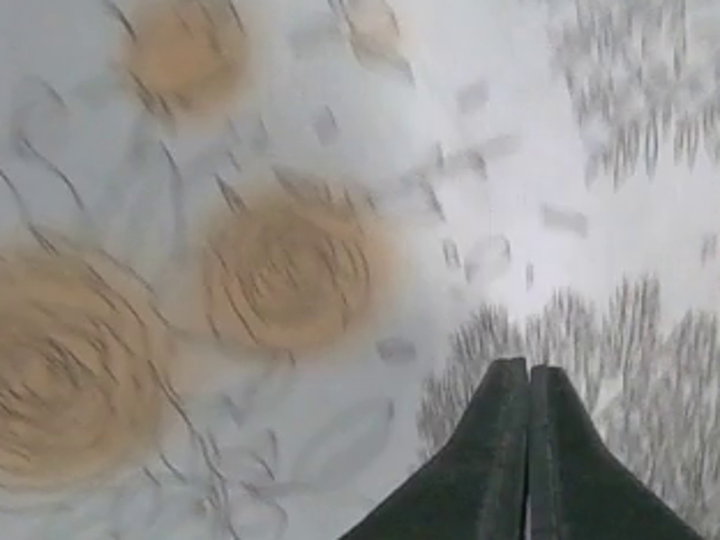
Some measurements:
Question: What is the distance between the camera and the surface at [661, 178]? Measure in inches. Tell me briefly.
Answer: Maybe 6.7 inches.

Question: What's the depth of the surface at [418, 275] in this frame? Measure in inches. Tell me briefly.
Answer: Close to 6.7 inches.

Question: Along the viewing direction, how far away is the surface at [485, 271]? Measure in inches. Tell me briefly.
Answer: That's 6.7 inches.

